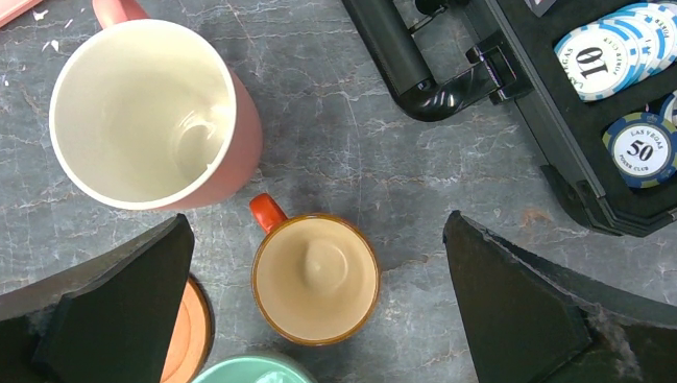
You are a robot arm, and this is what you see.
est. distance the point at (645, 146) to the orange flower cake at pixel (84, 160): can't see any orange flower cake
